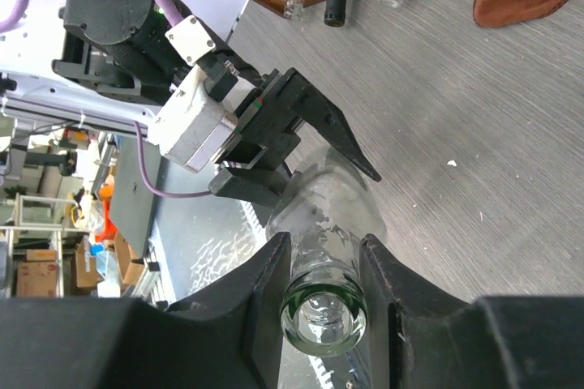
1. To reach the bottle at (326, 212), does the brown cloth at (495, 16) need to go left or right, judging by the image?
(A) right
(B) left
(B) left
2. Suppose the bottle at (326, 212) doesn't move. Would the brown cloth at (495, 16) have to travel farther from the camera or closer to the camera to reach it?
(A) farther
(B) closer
(B) closer
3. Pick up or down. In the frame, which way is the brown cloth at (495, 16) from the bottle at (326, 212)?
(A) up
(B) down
(A) up
